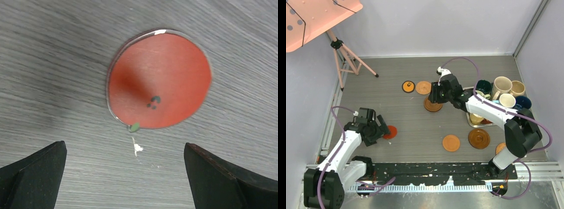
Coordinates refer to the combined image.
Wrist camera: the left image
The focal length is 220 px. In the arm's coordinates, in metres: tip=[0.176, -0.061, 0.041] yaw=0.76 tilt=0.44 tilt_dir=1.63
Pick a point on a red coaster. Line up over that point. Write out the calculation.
Red coaster: at (158, 80)
Going straight down, the gripper lands at: (112, 123)
Gap right in the picture ≈ 0.037 m
Gap up in the picture ≈ 0.034 m
Picture right, in the arm's axes = (cos(yaw), sin(yaw)) = (cos(0.76), sin(0.76)) = (0.725, 0.689)
Picture up, in the arm's axes = (-sin(yaw), cos(yaw)) = (-0.689, 0.725)
Move = gap right · picture right + gap up · picture up = 0.037 · (0.725, 0.689) + 0.034 · (-0.689, 0.725) = (0.003, 0.050) m
Target = tip + move = (0.176, -0.061) + (0.003, 0.050) = (0.179, -0.011) m
Distance to move = √(0.003² + 0.050²) = 0.050 m
Lined up to begin with (within 0.02 m)? 0.050 ≥ 0.02, so no
